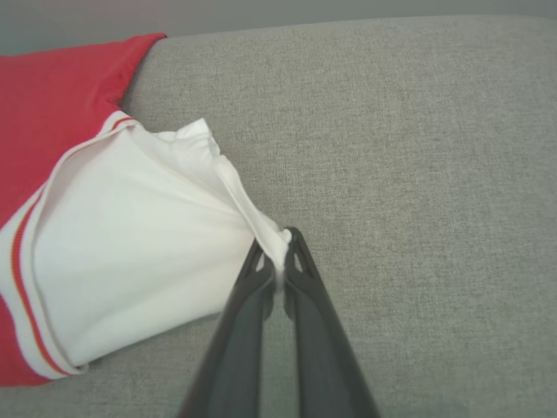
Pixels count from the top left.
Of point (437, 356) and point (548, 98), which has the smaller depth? Point (437, 356) is nearer.
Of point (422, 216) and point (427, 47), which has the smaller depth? Point (422, 216) is nearer.
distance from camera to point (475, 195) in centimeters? Around 14.8 cm.
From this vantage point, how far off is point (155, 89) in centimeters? I'd estimate 16.7 cm.
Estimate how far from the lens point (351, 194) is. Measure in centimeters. Roughly 14.8 cm from the viewpoint.
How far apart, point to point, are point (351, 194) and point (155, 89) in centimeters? Roughly 13.0 cm.
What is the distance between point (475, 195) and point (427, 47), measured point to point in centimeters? I get 9.8 cm.
